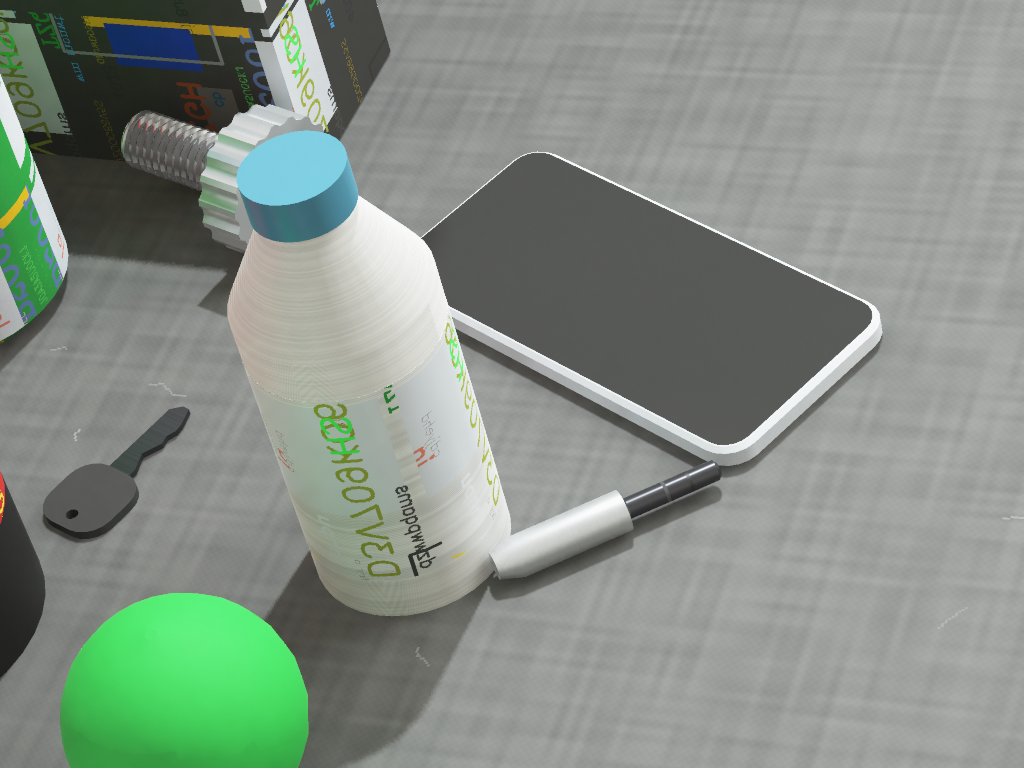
What is the depth value of the bottle at (362, 386)? Use meters. A rough figure will do. Number only.
Answer: 0.92
What distance is the phone at (645, 307) from the camera at? Use meters. A rough figure will do. Number only.
Answer: 1.04
Depth estimate for point (519, 214), please. Use meters. A rough figure will do. Number only.
Answer: 1.08
How far is the plug at (591, 524) to point (781, 709)? Use meters. A rough figure will do. Number only.
Answer: 0.09
I'm checking: point (239, 386) further than 0.5 meters from the camera?
Answer: yes
Report the depth value at the plug at (591, 524). Use meters. A rough figure will do. Number only.
Answer: 0.97
